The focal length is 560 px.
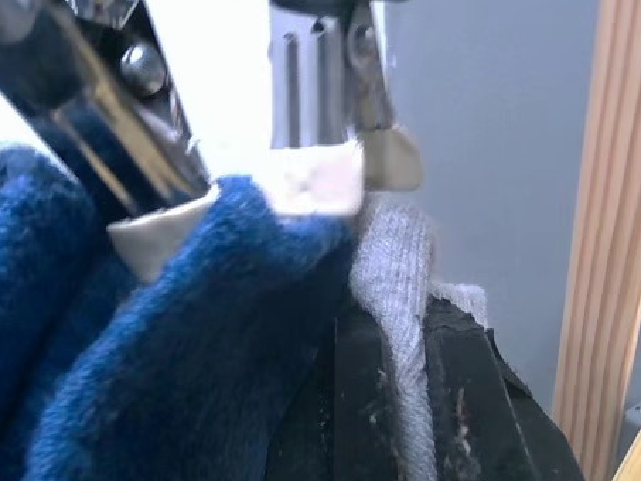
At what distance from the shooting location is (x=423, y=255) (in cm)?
8.2

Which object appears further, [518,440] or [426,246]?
[426,246]

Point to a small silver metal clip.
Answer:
[323, 81]

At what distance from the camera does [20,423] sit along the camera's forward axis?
0.208 feet

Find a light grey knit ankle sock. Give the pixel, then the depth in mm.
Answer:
(399,302), 75 mm

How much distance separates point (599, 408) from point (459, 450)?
0.34m

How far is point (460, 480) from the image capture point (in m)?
0.06

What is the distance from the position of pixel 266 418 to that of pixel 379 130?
7.3 centimetres

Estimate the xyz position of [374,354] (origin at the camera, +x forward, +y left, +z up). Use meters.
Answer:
(0.068, -0.007, -0.014)

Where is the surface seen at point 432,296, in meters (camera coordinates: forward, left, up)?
(0.081, -0.016, -0.008)

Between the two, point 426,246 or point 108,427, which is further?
point 426,246

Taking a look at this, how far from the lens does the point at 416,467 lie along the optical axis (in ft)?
0.21

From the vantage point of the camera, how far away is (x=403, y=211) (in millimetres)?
89

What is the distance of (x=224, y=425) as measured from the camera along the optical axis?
75mm

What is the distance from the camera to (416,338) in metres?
0.07

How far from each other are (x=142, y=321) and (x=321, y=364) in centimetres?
2.2

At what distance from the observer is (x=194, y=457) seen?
72 millimetres
